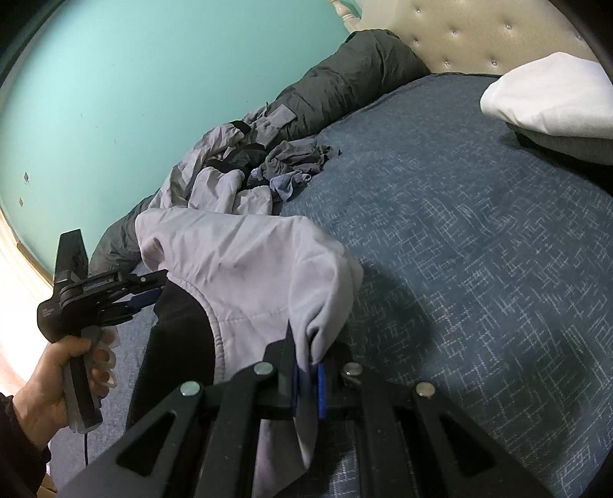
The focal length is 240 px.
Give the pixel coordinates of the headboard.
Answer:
[459,34]

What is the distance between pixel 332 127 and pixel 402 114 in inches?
10.23

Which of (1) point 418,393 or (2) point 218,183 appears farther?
(2) point 218,183

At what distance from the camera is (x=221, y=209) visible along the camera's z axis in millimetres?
423

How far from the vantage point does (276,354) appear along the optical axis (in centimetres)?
9.1

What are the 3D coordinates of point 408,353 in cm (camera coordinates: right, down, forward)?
(6.8, 6.0, 13.6)

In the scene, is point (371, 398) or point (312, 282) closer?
point (371, 398)

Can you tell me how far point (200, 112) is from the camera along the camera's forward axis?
861 millimetres

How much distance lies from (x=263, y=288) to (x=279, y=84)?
3.543ft

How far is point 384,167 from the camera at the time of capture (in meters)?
0.310

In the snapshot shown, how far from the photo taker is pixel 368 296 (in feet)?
0.613

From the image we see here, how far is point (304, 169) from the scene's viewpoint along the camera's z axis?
17.11 inches

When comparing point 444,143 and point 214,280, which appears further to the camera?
point 444,143

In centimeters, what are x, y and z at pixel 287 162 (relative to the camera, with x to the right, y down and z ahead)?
(-3.7, -20.1, 44.3)

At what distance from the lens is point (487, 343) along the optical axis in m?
0.103

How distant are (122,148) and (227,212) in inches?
42.21

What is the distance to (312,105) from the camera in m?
0.621

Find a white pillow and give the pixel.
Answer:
(552, 100)

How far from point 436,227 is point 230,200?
1.194 ft
